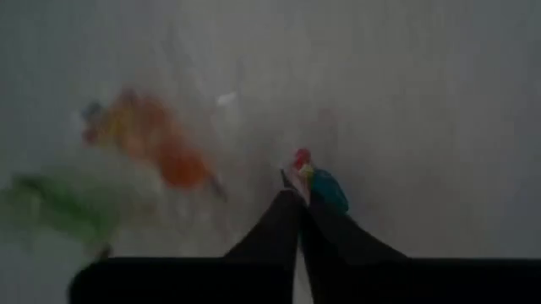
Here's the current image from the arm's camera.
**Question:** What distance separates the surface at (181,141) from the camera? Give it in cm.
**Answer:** 11.8 centimeters from the camera.

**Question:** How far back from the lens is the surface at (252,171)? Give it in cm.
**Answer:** The camera is 11.6 centimeters from the surface at (252,171).

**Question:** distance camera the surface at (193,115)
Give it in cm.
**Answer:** I'd estimate 11.6 centimeters.

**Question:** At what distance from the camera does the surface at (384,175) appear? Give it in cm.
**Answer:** 11.1 centimeters.

